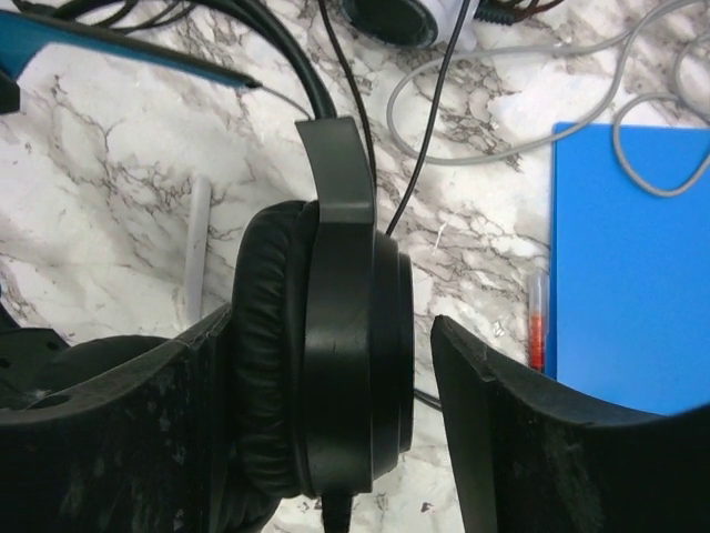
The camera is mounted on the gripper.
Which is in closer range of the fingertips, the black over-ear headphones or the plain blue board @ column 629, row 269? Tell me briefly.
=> Go with the black over-ear headphones.
